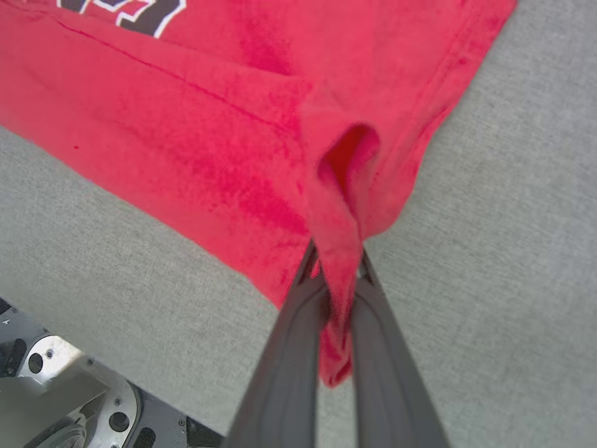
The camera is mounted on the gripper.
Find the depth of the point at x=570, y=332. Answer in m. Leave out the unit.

0.137

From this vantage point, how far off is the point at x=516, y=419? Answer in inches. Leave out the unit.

5.7

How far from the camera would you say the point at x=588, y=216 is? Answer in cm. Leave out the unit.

13.4

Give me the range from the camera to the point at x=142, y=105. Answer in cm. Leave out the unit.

16.8

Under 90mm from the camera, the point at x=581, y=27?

nope

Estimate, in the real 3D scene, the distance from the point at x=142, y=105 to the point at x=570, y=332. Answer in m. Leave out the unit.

0.251

